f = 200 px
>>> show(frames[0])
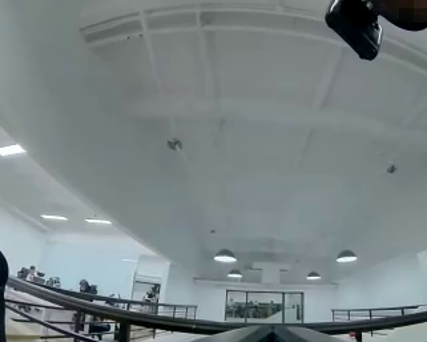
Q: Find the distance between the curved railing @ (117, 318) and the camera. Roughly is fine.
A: About 1.0 m
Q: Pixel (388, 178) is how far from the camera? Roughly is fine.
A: About 3.1 m
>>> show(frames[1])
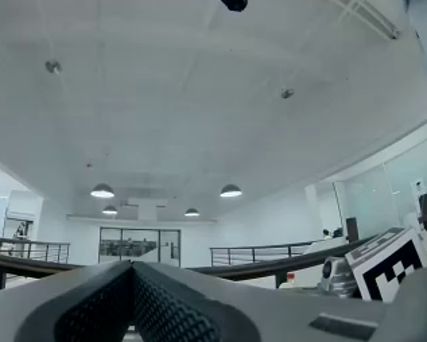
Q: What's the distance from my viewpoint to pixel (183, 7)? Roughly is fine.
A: About 2.0 m
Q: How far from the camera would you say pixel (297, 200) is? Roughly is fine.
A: About 5.4 m
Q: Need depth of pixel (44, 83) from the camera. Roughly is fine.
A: About 2.4 m
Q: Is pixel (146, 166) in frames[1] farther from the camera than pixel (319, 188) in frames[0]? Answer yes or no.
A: Yes
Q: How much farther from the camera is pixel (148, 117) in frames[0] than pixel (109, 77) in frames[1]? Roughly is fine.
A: 0.7 m
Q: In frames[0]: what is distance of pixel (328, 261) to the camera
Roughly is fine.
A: About 5.8 m
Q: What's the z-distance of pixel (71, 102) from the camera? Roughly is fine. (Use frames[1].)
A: About 2.9 m
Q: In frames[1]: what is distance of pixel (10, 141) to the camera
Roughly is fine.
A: About 2.0 m
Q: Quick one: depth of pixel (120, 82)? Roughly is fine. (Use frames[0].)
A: About 2.9 m
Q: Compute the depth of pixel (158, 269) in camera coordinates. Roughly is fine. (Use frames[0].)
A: About 5.4 m
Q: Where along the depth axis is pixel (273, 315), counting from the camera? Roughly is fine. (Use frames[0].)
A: About 5.1 m
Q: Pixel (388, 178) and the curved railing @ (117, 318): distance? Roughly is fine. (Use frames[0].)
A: About 4.7 m
